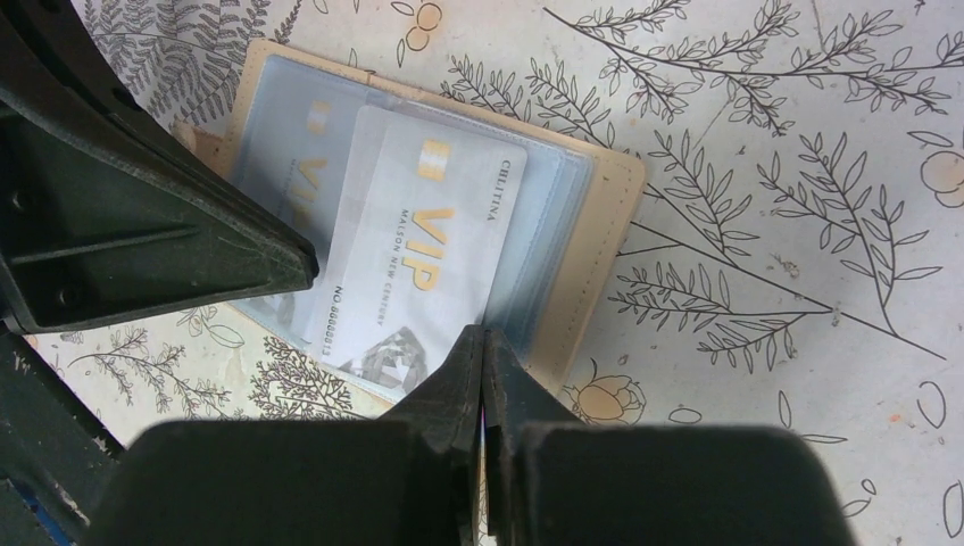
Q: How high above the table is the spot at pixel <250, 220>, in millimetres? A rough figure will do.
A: The spot at pixel <250, 220> is 37 millimetres above the table.
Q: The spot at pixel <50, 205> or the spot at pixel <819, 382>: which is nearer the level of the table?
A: Of the spot at pixel <50, 205> and the spot at pixel <819, 382>, the spot at pixel <819, 382> is lower.
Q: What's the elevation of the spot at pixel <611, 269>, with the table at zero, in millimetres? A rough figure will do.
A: Relative to the table, the height of the spot at pixel <611, 269> is 0 millimetres.
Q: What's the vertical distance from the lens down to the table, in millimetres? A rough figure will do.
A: The lens's height over the table is 147 millimetres.
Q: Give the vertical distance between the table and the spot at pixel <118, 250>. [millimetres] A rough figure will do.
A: The spot at pixel <118, 250> is 52 millimetres above the table.
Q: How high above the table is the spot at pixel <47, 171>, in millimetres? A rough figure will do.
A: Relative to the table, the height of the spot at pixel <47, 171> is 66 millimetres.
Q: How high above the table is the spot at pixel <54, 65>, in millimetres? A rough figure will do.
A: Relative to the table, the height of the spot at pixel <54, 65> is 64 millimetres.
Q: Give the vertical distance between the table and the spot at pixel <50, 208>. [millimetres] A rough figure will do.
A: Measured up from the table, the spot at pixel <50, 208> is at 64 millimetres.
